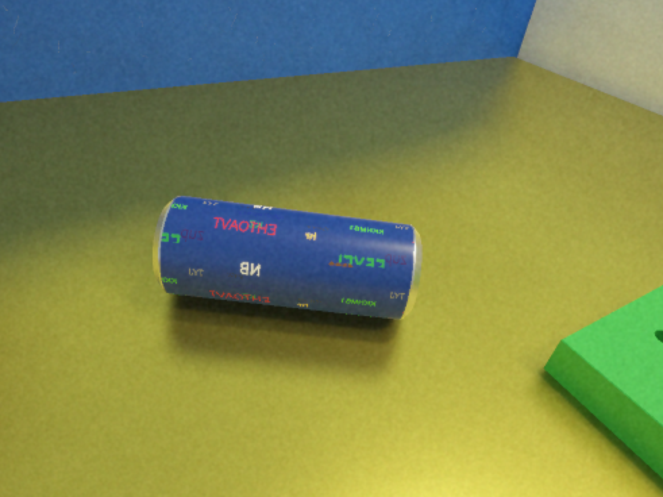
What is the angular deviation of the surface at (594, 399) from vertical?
0°
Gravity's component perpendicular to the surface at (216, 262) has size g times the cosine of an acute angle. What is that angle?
65°
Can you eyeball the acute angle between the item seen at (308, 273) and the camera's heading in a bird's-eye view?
89°
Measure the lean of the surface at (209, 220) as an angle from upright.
71°
